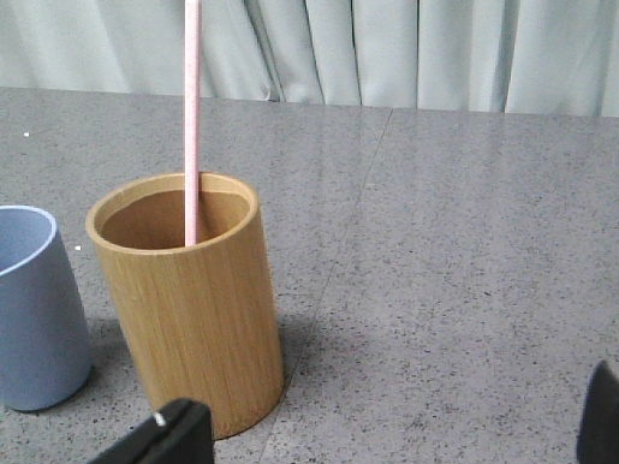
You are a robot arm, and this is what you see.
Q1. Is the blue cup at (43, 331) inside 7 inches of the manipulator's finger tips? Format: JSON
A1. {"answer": false}

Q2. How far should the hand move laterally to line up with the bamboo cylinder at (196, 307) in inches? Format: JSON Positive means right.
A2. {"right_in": -3.6}

